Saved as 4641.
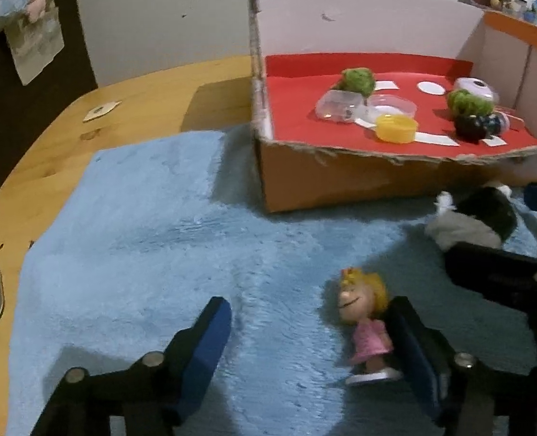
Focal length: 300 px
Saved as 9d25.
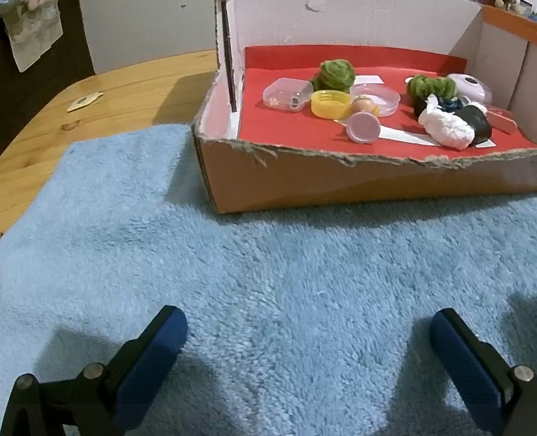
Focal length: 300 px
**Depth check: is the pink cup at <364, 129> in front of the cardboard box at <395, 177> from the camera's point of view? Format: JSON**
{"estimate": false}

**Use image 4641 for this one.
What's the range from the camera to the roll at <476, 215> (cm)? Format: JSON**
{"estimate_cm": 12.1}

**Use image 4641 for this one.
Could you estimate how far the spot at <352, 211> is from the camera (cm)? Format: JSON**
{"estimate_cm": 15.5}

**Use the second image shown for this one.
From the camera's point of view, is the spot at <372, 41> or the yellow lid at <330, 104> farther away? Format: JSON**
{"estimate": "spot at <372, 41>"}

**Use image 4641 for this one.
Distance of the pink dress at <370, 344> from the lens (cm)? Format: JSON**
{"estimate_cm": 9.6}

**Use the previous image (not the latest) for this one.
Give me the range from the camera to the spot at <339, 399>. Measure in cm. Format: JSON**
{"estimate_cm": 9.3}

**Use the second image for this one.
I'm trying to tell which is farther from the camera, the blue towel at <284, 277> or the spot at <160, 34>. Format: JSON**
{"estimate": "spot at <160, 34>"}

